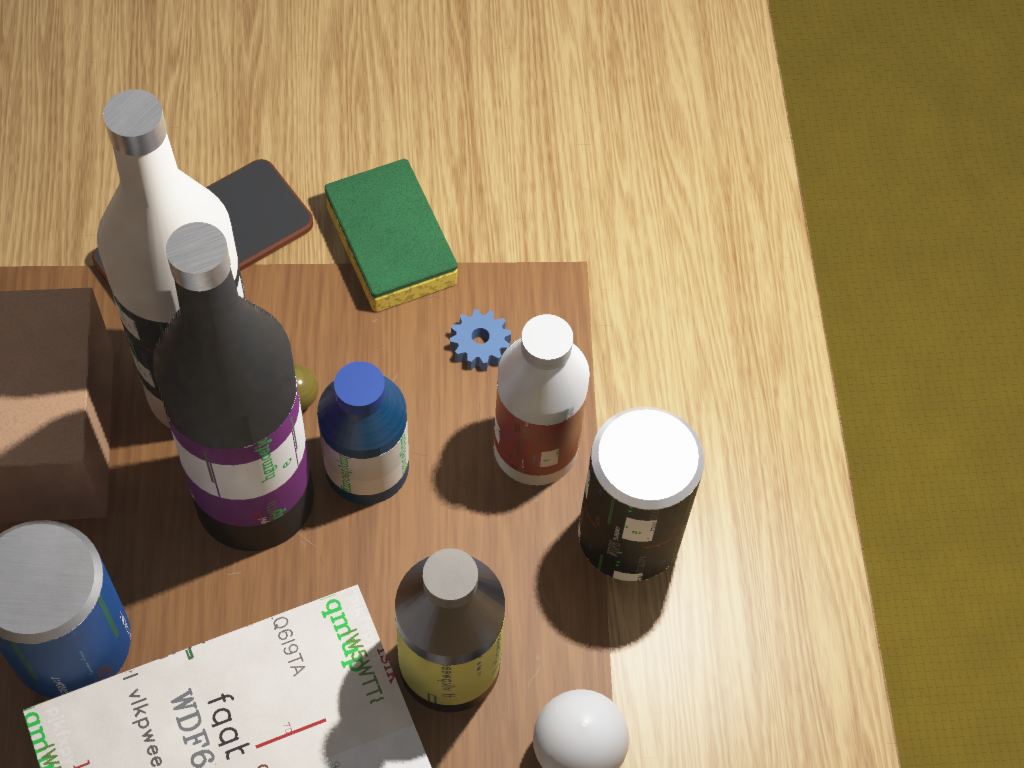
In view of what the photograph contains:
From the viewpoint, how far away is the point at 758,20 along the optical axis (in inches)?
52.48

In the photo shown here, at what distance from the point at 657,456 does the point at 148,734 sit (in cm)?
33.8

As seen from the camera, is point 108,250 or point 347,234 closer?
point 108,250

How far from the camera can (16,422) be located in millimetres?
1062

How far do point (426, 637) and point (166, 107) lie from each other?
19.55 inches

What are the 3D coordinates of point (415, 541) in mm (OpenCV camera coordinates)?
(-62, 100, 1125)

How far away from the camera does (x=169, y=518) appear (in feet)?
3.70

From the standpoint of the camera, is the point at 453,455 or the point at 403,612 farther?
the point at 453,455

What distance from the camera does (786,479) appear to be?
1.16 m

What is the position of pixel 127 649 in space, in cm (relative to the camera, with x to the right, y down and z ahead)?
(-23.4, 16.2, 107.6)

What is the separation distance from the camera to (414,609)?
0.98 meters

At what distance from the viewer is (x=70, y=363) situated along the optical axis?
3.550 ft

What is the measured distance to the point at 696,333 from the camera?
120.5cm

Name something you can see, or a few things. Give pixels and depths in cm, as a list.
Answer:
- ball [581,732]: 101.3 cm

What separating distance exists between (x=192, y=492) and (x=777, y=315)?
417 mm

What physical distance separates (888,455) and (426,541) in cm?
100.6

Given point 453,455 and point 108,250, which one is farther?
point 453,455

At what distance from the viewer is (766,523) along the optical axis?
114.1cm
